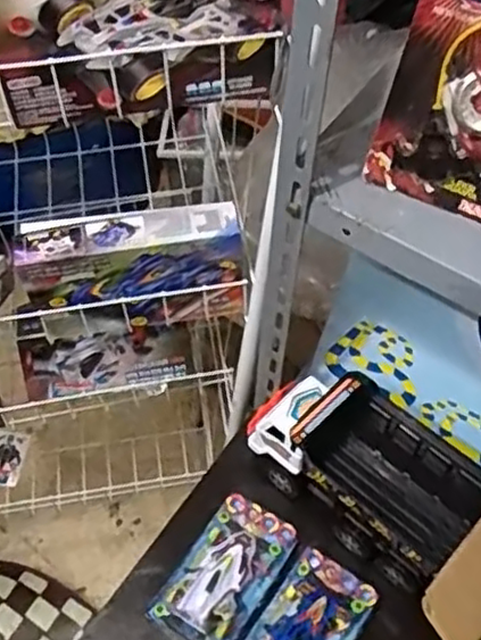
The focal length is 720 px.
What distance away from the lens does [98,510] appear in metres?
1.643

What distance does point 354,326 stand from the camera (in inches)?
36.57

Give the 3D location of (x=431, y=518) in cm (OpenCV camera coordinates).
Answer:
(21.8, 22.7, 83.3)

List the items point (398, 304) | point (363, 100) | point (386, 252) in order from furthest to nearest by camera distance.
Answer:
1. point (398, 304)
2. point (363, 100)
3. point (386, 252)

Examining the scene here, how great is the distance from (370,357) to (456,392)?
0.114 meters

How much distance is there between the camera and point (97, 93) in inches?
23.81

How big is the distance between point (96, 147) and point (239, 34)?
1.608 feet

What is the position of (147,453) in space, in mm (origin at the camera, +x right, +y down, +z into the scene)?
(-216, 308, 1671)

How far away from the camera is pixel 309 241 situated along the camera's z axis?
1405 millimetres

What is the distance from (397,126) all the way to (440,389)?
1.371 feet

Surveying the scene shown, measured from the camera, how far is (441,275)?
1.947 feet

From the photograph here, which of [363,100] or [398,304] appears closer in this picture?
[363,100]

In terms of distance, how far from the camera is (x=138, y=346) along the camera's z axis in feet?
3.280

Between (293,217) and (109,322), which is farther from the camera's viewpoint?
(109,322)

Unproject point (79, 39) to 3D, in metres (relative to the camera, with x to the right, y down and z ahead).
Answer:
(-0.128, -0.222, 0.567)

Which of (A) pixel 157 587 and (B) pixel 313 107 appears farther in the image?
(A) pixel 157 587

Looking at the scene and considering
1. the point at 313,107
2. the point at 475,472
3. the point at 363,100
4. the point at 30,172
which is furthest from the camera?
the point at 30,172

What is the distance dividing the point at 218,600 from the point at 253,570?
2.32 inches

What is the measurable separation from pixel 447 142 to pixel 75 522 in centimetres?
129.7

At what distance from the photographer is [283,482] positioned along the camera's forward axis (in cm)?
90.4

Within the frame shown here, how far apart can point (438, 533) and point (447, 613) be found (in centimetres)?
16.0

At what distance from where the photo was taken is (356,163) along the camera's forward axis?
2.125 feet

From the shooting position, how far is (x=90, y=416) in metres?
1.692
